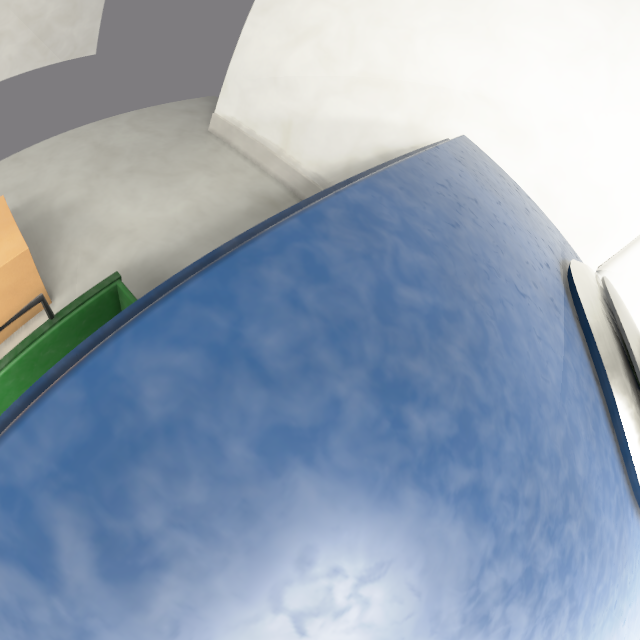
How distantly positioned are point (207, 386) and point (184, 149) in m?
2.509

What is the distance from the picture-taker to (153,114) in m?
2.132

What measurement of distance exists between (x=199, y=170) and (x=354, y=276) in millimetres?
2173

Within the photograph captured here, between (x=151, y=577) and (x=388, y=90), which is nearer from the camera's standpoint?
(x=151, y=577)

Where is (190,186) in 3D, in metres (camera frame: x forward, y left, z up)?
(1.859, 0.881, 0.908)

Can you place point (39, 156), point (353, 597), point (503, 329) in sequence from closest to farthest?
point (353, 597), point (503, 329), point (39, 156)

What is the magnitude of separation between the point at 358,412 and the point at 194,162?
7.796 feet

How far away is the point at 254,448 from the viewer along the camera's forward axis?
0.609 feet

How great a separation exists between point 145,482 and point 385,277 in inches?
11.41

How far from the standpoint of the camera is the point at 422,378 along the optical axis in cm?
27.9

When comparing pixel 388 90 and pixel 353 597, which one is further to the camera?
pixel 388 90

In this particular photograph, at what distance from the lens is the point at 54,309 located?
3.613ft

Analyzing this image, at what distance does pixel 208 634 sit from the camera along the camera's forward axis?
10.7 centimetres

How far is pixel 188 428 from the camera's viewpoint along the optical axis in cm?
17.4

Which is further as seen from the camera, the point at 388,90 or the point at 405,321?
the point at 388,90

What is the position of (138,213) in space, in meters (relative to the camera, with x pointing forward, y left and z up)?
(1.573, 1.088, 0.639)

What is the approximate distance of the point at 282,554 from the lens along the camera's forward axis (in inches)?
6.10

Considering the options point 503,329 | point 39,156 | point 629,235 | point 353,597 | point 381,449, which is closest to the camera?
point 353,597

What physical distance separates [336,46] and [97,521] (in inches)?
93.50

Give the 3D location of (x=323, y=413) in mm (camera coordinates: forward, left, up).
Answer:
(219, -3, -68)

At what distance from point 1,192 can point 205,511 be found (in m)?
2.462

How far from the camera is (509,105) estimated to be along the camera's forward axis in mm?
1237

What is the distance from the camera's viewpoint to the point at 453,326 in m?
0.342
